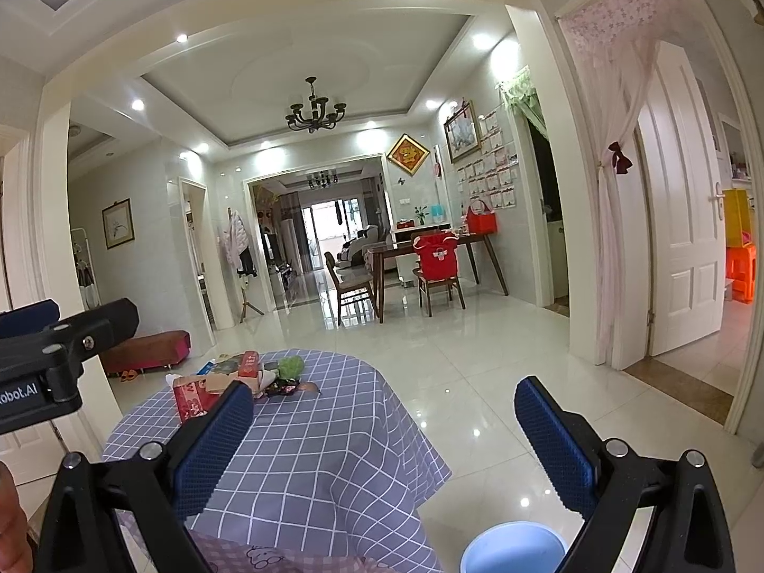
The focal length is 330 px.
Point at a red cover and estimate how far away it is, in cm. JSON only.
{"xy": [436, 250], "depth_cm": 294.7}
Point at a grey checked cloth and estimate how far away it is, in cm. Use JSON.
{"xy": [328, 474], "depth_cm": 32.3}
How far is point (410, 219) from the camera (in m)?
4.653
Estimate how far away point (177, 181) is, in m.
2.967
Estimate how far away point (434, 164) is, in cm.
455.3
